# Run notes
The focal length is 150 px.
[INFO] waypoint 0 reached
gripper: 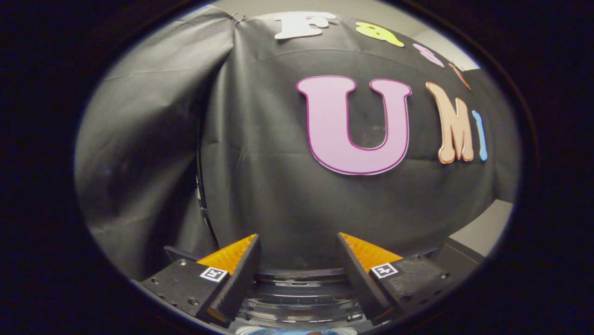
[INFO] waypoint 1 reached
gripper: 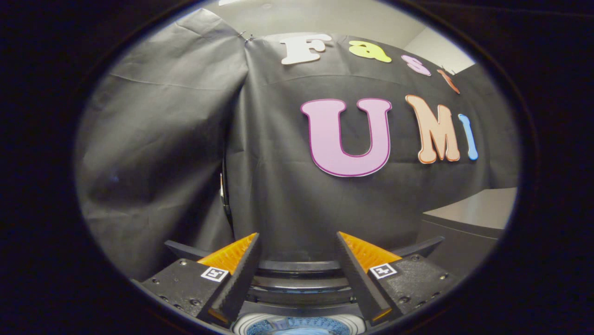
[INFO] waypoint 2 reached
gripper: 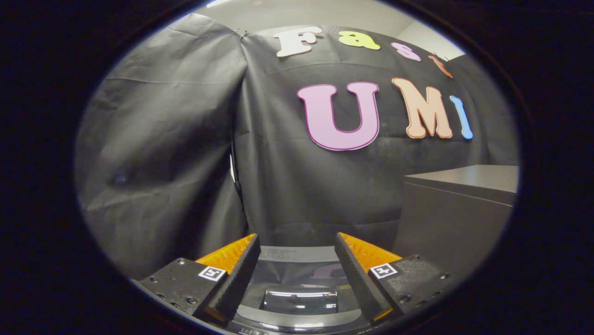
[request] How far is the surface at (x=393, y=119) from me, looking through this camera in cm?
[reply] 47 centimetres
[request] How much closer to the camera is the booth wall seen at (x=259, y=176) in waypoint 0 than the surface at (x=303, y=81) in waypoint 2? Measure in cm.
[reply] 12 centimetres
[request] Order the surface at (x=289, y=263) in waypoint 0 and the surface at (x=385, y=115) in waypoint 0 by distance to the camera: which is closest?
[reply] The surface at (x=385, y=115) in waypoint 0
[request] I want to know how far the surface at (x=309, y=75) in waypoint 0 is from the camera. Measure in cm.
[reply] 33 centimetres
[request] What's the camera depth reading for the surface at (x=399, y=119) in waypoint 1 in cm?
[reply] 42 centimetres
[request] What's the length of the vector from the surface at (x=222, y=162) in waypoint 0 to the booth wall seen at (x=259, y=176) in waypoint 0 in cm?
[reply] 12 centimetres
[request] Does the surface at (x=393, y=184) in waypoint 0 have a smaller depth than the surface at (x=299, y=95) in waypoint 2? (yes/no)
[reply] Yes
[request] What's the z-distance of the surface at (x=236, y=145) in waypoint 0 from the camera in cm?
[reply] 36 centimetres
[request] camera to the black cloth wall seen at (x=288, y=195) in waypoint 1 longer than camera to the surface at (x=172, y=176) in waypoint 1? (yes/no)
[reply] Yes
